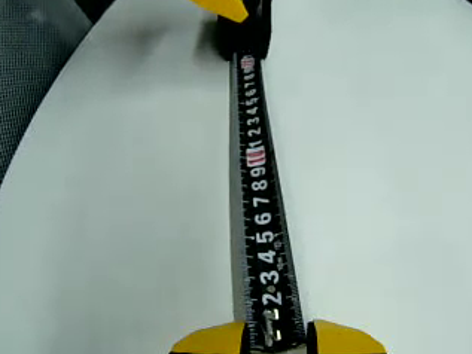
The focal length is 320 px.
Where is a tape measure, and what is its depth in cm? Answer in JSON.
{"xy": [264, 252], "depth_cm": 14.3}
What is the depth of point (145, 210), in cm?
16.0
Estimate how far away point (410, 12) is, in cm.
32.3
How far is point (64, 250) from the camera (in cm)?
14.2
